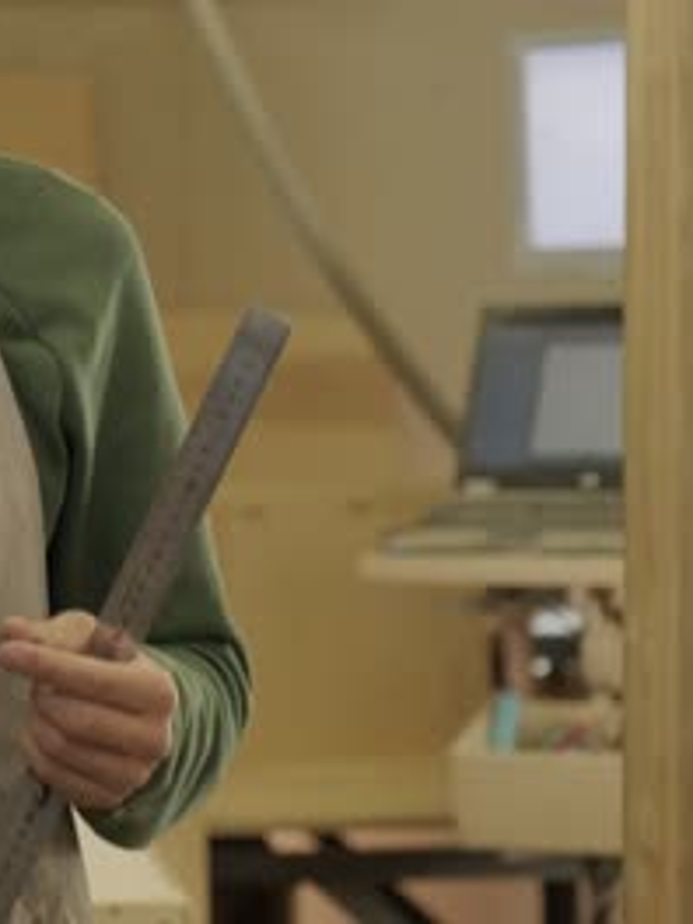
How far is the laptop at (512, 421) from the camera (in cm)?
511.2
